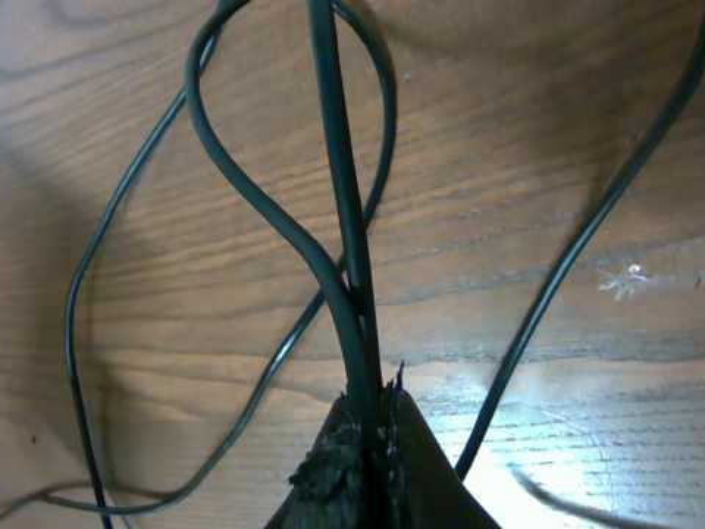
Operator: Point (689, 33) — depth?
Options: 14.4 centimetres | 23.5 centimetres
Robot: 14.4 centimetres
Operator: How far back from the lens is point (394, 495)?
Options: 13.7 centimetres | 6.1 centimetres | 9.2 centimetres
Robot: 6.1 centimetres
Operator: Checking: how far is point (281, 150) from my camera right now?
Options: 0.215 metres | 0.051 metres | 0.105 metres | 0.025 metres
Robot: 0.215 metres
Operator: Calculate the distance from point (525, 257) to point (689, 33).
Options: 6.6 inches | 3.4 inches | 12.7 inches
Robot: 3.4 inches
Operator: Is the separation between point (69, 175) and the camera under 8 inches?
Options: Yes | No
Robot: No
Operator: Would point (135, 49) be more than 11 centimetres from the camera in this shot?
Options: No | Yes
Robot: Yes
